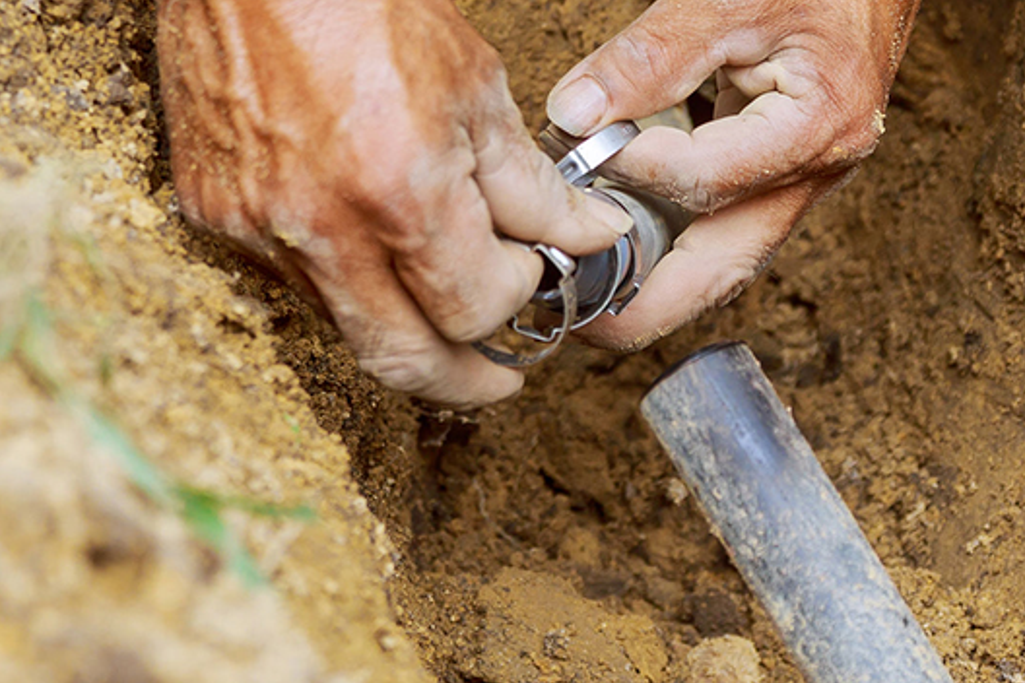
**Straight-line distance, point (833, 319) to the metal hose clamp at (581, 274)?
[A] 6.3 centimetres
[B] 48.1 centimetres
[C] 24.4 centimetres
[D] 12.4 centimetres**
[C] 24.4 centimetres

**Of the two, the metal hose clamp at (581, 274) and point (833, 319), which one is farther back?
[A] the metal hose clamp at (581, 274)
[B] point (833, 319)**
[B] point (833, 319)

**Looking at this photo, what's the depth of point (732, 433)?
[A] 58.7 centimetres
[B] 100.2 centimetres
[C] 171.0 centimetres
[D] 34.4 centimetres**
[A] 58.7 centimetres

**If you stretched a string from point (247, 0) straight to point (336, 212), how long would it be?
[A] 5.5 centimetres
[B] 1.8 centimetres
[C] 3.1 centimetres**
[A] 5.5 centimetres

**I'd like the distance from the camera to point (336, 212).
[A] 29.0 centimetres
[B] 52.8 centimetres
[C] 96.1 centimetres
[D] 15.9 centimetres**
[B] 52.8 centimetres

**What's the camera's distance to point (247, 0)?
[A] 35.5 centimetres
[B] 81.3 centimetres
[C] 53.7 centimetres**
[C] 53.7 centimetres

